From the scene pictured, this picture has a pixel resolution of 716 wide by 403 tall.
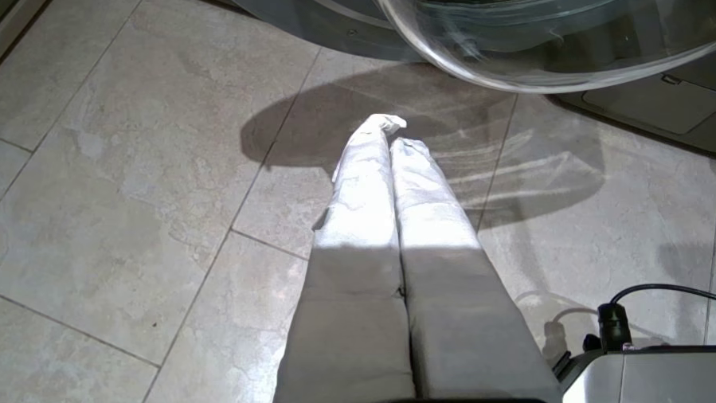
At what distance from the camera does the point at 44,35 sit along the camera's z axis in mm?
845

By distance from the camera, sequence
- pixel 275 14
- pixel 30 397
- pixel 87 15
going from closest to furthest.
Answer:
pixel 275 14 < pixel 30 397 < pixel 87 15

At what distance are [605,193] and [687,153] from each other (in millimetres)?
161

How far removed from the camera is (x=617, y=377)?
463mm

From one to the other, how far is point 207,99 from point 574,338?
0.648 metres

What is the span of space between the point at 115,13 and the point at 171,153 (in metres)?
0.301

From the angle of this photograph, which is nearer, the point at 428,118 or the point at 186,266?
the point at 186,266

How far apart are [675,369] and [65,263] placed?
29.00 inches

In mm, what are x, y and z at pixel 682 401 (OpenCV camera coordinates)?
(277, 171, 458)

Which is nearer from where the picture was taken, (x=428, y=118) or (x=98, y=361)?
(x=98, y=361)

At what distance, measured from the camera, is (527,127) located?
0.832 m

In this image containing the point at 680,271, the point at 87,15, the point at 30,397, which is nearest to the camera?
the point at 30,397

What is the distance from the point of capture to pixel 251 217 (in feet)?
2.470

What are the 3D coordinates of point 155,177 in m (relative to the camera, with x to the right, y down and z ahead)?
(-0.306, -0.037, 0.767)

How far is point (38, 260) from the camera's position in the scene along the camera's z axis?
715mm

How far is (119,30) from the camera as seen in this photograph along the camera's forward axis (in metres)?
0.856

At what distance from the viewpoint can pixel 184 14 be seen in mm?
875

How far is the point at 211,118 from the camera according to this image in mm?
807

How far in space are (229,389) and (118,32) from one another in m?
0.613

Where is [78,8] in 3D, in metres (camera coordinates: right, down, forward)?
(-0.490, -0.338, 0.867)

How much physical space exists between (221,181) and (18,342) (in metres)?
0.341

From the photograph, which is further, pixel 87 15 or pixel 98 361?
pixel 87 15

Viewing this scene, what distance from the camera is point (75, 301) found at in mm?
699
